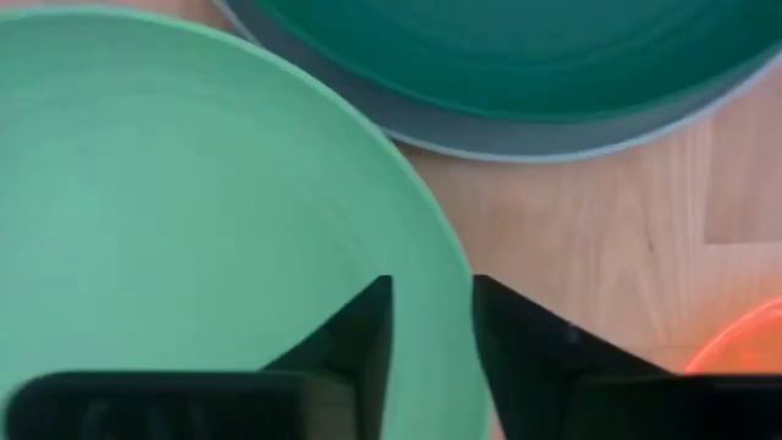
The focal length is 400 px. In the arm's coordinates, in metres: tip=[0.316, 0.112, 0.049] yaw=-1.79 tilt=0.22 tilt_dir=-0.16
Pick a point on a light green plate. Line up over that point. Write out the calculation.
Light green plate: pixel (213, 202)
Spot straight below the gripper: (423, 262)
Offset right in the picture ≈ -0.078 m
Offset up in the picture ≈ 0.020 m
Picture right, in the arm's axes = (cos(yaw), sin(yaw)) = (cos(-1.79), sin(-1.79)) = (-0.217, -0.976)
Picture up, in the arm's axes = (-sin(yaw), cos(yaw)) = (0.976, -0.217)
Move = offset right * picture right + offset up * picture up = -0.078 * (-0.217, -0.976) + 0.020 * (0.976, -0.217) = (0.036, 0.072) m
Target = tip + move = (0.316, 0.112) + (0.036, 0.072) = (0.352, 0.184) m
Distance to move = sqrt(0.036^2 + 0.072^2) = 0.080 m
Lined up already (within 0.02 m)? 0.080 >= 0.02, so no
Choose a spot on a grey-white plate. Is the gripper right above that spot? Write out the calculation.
Grey-white plate: pixel (460, 135)
Spot straight below the gripper: (423, 262)
Offset right in the picture ≈ 0.013 m
Offset up in the picture ≈ 0.045 m
Picture right, in the arm's axes = (cos(yaw), sin(yaw)) = (cos(-1.79), sin(-1.79)) = (-0.217, -0.976)
Picture up, in the arm's axes = (-sin(yaw), cos(yaw)) = (0.976, -0.217)
Move = offset right * picture right + offset up * picture up = 0.013 * (-0.217, -0.976) + 0.045 * (0.976, -0.217) = (0.041, -0.022) m
Target = tip + move = (0.316, 0.112) + (0.041, -0.022) = (0.357, 0.090) m
Distance to move = sqrt(0.041^2 + (-0.022)^2) = 0.047 m
Lined up (within 0.02 m)? 0.047 >= 0.02, so no
